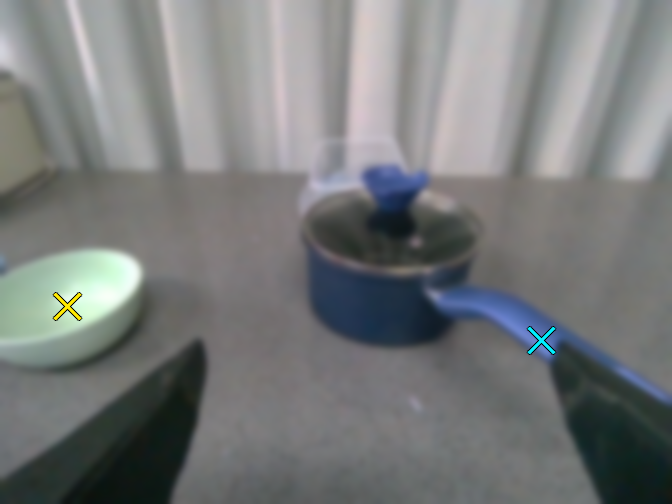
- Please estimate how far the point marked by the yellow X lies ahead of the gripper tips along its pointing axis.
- Around 251mm
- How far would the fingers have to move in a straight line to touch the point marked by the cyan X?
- Around 182mm
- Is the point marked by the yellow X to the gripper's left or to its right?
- Left
